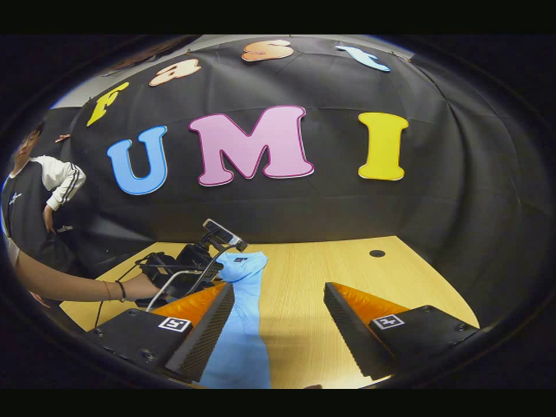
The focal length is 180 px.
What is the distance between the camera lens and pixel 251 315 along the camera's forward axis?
1.018 feet

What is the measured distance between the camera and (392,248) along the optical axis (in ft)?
1.728

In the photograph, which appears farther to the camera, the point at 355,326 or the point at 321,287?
the point at 321,287

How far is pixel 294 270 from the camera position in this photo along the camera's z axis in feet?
1.628

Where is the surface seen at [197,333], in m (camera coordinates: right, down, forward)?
(-0.041, 0.070, 0.057)

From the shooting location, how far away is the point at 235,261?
22.01 inches

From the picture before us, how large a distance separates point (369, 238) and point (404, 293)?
1.180 feet

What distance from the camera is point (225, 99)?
38.4 cm

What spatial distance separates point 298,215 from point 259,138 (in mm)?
314

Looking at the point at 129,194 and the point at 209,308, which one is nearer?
the point at 209,308

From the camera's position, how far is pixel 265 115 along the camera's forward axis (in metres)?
0.413

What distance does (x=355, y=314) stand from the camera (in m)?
0.080

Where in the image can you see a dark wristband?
(123, 289)

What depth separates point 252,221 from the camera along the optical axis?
62.5 cm

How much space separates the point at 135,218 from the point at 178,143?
52.2 centimetres

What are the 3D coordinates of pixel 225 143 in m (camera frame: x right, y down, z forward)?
(-0.152, -0.217, 0.462)

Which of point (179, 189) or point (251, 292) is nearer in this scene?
point (251, 292)

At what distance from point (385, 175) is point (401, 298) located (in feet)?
1.385
